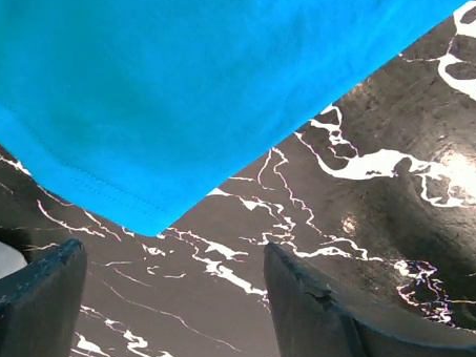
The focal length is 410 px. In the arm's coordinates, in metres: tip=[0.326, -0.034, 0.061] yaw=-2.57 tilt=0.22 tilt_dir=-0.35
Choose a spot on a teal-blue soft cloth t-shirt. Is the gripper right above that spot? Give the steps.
Teal-blue soft cloth t-shirt: at (136, 68)
Going straight down, the gripper lands at: (188, 189)
Gap right in the picture: about -0.021 m
Gap up in the picture: about 0.051 m
Picture right, in the arm's axes = (cos(yaw), sin(yaw)) = (cos(-2.57), sin(-2.57)) = (-0.841, -0.541)
Picture up, in the arm's axes = (-sin(yaw), cos(yaw)) = (0.541, -0.841)
Move = gap right * picture right + gap up * picture up = -0.021 * (-0.841, -0.541) + 0.051 * (0.541, -0.841) = (0.045, -0.032) m
Target = tip + move = (0.326, -0.034) + (0.045, -0.032) = (0.371, -0.066) m
Distance to move = sqrt(0.045^2 + (-0.032)^2) = 0.055 m
Lined up (within 0.02 m)? 0.055 >= 0.02, so no
